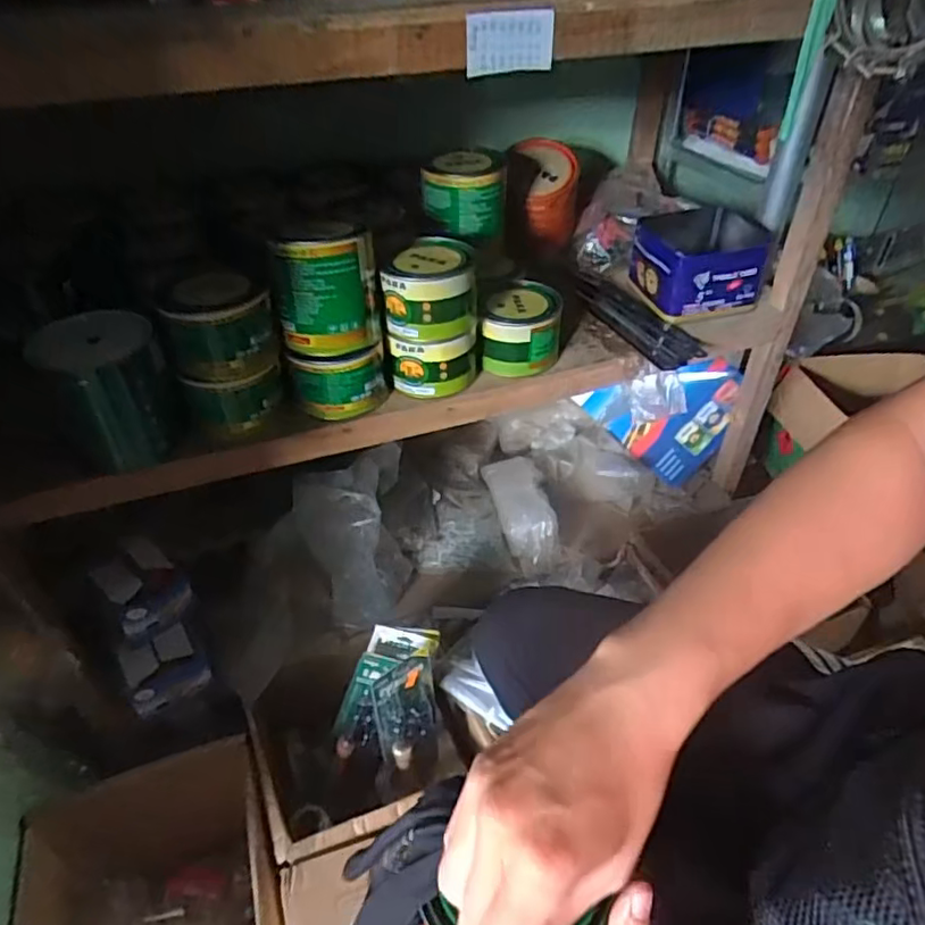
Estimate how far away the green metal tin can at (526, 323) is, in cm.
76.2
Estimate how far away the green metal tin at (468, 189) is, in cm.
78.0
